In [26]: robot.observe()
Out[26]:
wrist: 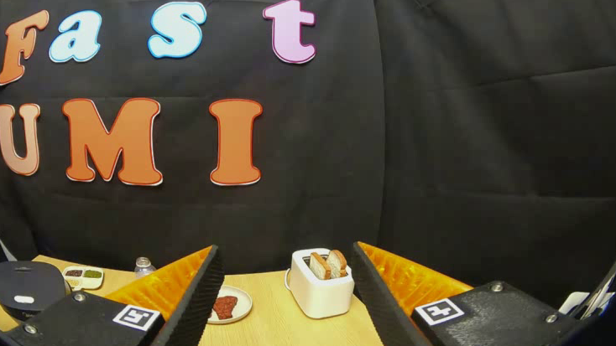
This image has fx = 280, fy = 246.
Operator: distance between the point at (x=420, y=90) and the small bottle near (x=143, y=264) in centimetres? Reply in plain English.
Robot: I'd say 103.5 centimetres.
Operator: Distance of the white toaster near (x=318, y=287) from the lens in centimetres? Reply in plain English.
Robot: 57.4 centimetres, roughly.
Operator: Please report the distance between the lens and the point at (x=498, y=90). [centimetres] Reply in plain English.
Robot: The depth is 57.7 centimetres.
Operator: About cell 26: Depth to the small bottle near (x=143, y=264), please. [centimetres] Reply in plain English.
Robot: 55.9 centimetres.
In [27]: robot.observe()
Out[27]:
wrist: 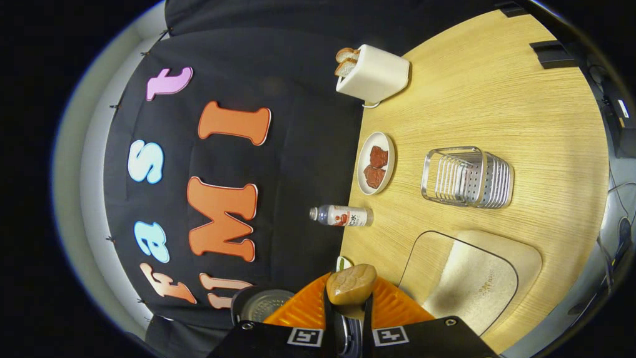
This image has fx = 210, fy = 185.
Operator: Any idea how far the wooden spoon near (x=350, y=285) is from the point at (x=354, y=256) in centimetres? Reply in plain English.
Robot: About 67.6 centimetres.
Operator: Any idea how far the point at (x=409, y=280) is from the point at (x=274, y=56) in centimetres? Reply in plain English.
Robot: Roughly 99.8 centimetres in a straight line.
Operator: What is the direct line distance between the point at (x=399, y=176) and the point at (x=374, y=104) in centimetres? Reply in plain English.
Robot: roughly 35.3 centimetres
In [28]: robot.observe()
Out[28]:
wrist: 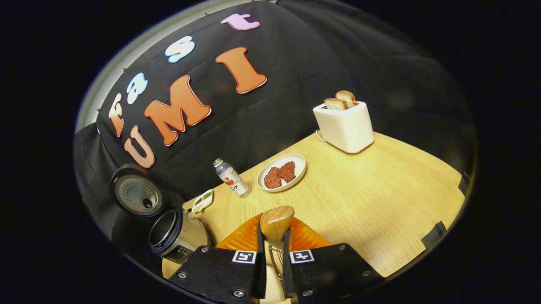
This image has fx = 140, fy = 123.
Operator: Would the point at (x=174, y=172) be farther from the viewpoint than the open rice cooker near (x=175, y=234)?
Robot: yes
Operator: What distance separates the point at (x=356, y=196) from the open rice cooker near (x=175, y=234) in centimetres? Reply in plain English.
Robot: Somewhere around 45.7 centimetres.
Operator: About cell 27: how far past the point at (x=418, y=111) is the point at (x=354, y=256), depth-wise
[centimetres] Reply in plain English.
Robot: 29.0 centimetres, approximately.
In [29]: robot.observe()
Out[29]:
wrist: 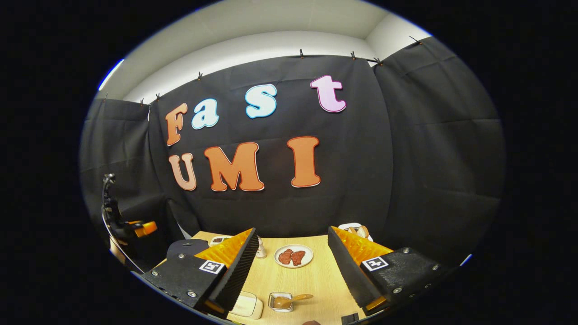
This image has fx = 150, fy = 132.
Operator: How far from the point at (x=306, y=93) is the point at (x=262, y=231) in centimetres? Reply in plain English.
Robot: Looks like 100.4 centimetres.
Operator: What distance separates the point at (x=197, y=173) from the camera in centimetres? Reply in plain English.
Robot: About 81.5 centimetres.
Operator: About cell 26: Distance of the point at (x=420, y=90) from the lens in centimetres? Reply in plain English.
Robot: Somewhere near 82.8 centimetres.
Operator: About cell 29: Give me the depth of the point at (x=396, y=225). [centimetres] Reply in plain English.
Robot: Around 64.8 centimetres.
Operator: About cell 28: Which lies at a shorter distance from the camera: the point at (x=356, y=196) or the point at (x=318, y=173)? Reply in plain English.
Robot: It's the point at (x=356, y=196).
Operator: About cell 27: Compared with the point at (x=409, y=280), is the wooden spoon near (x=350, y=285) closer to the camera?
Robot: yes
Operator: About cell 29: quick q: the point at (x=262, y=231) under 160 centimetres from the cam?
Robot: yes
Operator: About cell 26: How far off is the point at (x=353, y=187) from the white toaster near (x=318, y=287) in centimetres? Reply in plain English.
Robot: Somewhere around 49.1 centimetres.
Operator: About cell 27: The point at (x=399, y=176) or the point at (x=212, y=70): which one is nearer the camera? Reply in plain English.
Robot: The point at (x=399, y=176).
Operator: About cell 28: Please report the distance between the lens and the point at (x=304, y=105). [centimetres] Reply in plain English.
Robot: It's 63.9 centimetres away.
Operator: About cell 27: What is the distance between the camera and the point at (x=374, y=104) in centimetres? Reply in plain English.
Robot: Around 66.5 centimetres.
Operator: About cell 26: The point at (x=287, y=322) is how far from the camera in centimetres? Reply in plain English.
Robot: I'd say 59.8 centimetres.
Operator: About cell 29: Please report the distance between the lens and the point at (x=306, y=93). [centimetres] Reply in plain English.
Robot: That's 71.2 centimetres.
